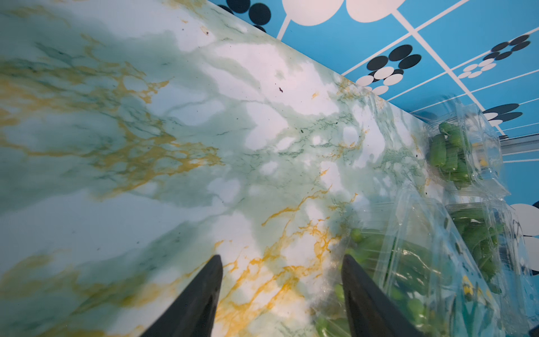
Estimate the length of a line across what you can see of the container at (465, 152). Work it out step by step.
Real span ≈ 15.1 cm
Edge pixels: (455, 106), (472, 194)
Span in pixels = √((472 − 455)² + (194 − 106)²) = 90 px
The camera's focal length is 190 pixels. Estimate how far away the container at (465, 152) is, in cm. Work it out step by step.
Depth = focal length × real span ÷ span in pixels = 190 × 15.1 ÷ 90 = 31.9 cm
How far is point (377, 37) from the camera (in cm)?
22.1
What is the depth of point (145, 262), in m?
0.098
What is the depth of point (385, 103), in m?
0.294
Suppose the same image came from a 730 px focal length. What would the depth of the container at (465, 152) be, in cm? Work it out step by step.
Depth = focal length × real span ÷ span in pixels = 730 × 15.1 ÷ 90 = 122.5 cm
